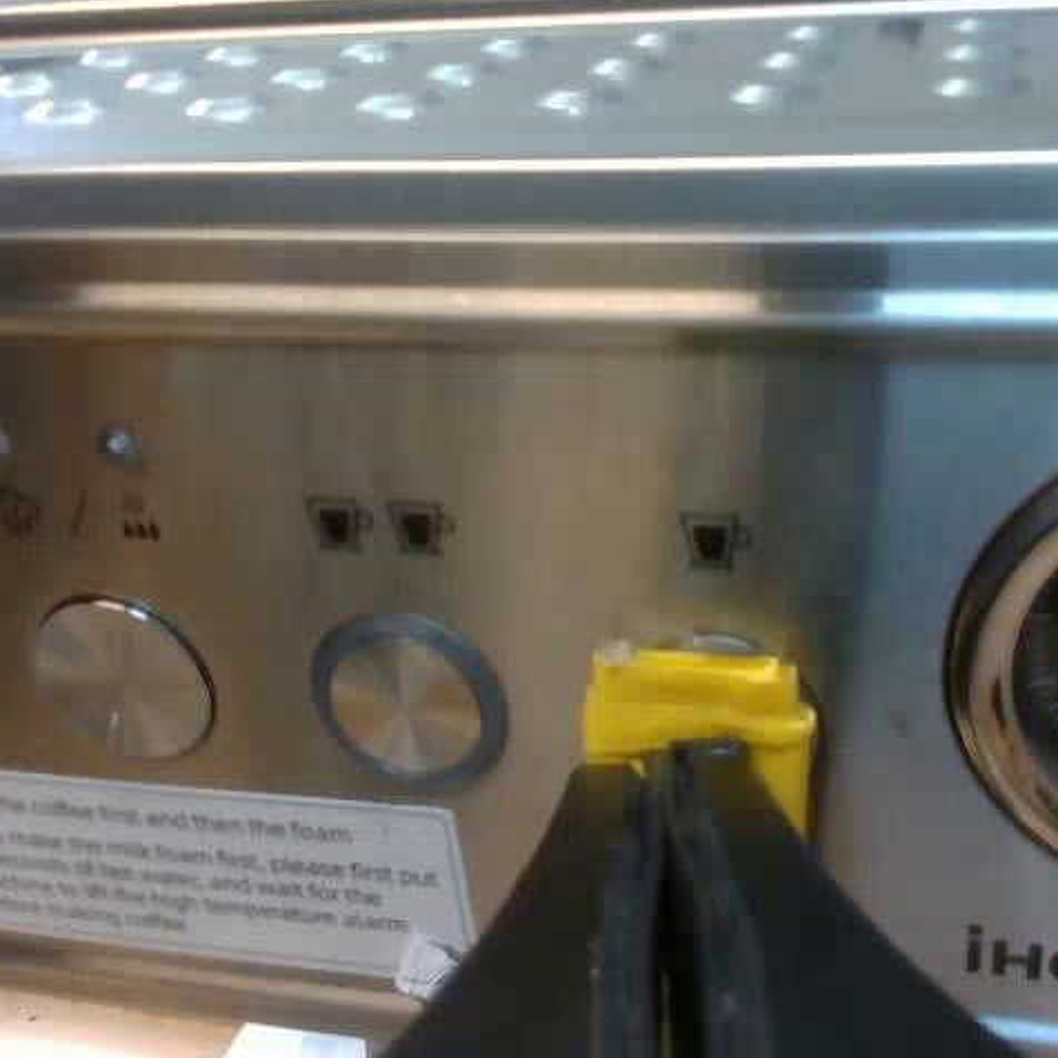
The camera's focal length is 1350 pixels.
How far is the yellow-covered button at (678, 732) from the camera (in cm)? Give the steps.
Actual size ≈ 2.1 cm
Opposite edges: (585, 723), (813, 747)
Apparent size = √((813 - 585)² + (747 - 723)²) = 229 px
Depth = focal length × actual size / apparent size = 1350 × 2.1 / 229 = 12.4 cm
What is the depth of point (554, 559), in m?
0.121
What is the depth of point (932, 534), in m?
0.114
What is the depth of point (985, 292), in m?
0.103
